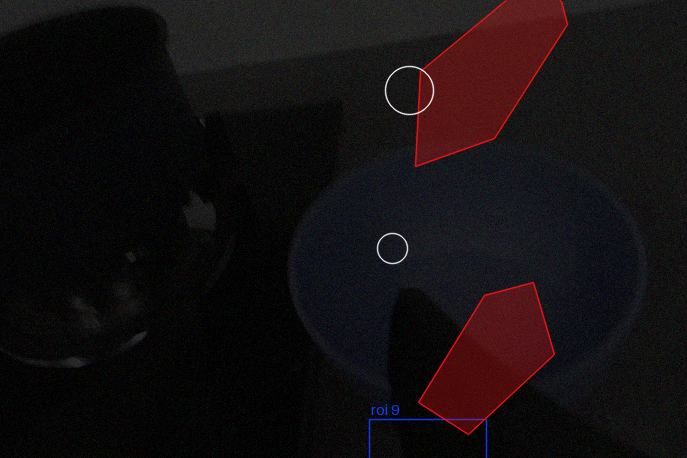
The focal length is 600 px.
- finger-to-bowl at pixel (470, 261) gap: 24.1 centimetres
